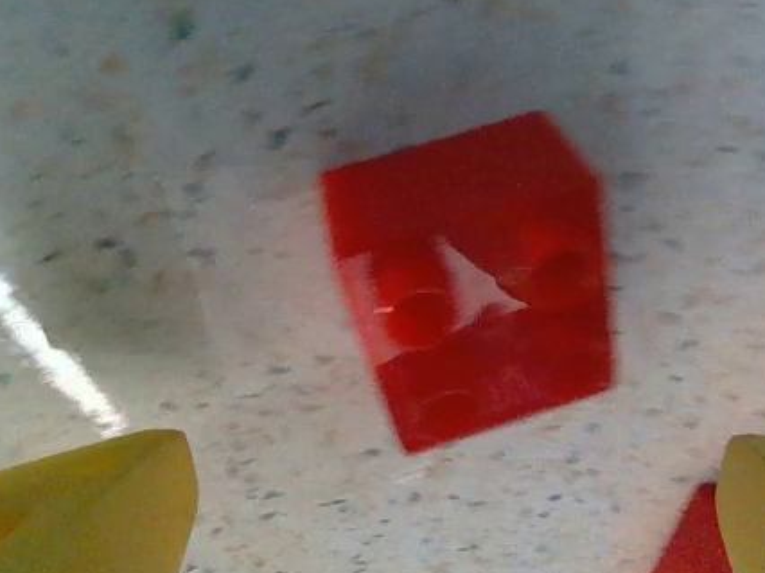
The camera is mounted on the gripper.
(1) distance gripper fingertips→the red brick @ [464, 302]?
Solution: 28 millimeters.
